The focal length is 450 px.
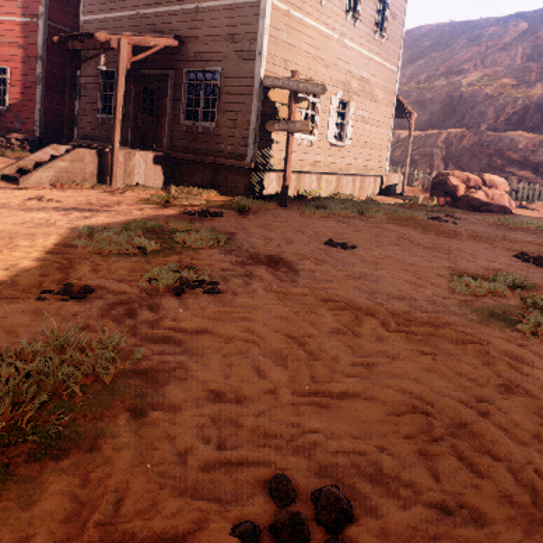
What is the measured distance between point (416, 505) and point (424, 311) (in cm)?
281

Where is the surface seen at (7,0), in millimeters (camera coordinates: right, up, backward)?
(-9174, 9591, -15916)

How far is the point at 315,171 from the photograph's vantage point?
43.2ft

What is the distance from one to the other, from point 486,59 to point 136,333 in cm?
4808

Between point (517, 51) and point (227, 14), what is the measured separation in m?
41.2

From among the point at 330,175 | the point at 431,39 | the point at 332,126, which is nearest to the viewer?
the point at 332,126

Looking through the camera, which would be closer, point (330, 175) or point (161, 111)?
point (330, 175)

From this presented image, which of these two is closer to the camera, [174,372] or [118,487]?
[118,487]

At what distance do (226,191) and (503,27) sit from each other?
161 ft

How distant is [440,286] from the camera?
5.57 metres

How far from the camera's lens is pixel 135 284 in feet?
15.6

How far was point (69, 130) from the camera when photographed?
41.8 feet

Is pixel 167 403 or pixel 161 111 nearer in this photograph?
pixel 167 403

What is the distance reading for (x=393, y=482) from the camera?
223cm

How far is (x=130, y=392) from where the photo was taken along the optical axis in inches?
112

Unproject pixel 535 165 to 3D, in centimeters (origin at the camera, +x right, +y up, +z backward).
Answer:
(1397, 552, -2144)

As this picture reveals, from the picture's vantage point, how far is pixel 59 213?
792 centimetres

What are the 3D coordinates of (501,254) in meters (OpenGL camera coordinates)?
(4.34, 0.32, -7.93)

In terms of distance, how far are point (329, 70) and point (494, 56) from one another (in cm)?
3758

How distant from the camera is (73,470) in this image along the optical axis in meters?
2.26

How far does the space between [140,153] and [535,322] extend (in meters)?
10.6

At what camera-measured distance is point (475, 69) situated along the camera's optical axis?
124ft

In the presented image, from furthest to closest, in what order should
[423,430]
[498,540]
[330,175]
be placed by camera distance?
1. [330,175]
2. [423,430]
3. [498,540]
